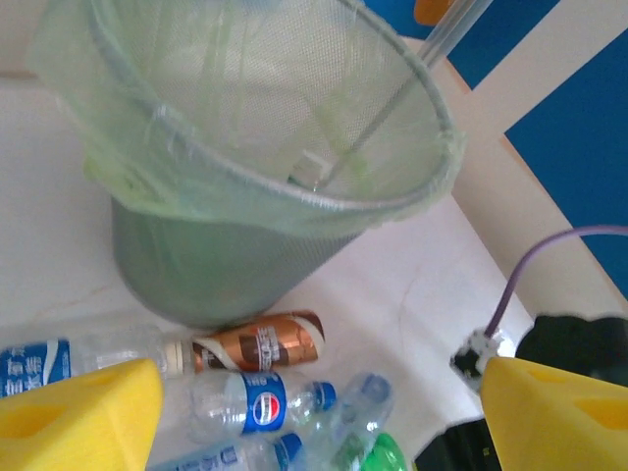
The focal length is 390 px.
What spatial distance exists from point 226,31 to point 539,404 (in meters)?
0.38

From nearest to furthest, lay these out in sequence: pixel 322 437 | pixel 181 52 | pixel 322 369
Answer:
pixel 181 52 → pixel 322 437 → pixel 322 369

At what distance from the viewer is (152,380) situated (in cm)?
9.1

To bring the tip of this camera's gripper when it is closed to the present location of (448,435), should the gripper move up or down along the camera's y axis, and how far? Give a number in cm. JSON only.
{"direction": "down", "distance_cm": 12.4}

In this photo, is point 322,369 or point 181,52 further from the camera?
point 322,369

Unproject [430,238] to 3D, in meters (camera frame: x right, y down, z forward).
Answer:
(0.204, 0.007, 0.679)

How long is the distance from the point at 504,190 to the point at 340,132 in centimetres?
48.1

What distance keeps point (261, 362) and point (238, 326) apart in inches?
1.73

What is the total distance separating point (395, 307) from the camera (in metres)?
0.56

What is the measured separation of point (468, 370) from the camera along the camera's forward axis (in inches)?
13.42

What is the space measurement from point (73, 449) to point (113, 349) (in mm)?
300

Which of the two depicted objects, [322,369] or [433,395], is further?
[433,395]

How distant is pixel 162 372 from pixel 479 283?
0.54 m

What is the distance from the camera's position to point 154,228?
0.913ft

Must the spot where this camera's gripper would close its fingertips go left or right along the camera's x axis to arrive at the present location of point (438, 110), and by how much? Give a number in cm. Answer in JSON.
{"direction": "right", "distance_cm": 10.1}

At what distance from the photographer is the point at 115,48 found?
0.18 m

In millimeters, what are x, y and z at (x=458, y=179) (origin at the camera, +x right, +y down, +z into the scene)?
(308, -119, 823)

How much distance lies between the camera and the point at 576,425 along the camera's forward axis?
0.201ft

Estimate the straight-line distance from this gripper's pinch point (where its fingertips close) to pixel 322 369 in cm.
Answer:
38.9

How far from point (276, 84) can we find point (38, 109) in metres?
0.30

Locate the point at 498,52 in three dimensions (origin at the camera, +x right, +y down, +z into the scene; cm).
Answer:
(34.6, -34.2, 71.7)

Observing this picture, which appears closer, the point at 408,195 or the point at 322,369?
the point at 408,195

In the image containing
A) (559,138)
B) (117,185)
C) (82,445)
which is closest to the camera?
(82,445)

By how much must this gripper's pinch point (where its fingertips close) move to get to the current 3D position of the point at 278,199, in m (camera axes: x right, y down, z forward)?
(-0.020, -0.053, 0.106)

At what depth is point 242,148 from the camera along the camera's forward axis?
1.564 feet

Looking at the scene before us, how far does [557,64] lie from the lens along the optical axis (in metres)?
0.65

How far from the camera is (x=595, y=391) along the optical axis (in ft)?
0.23
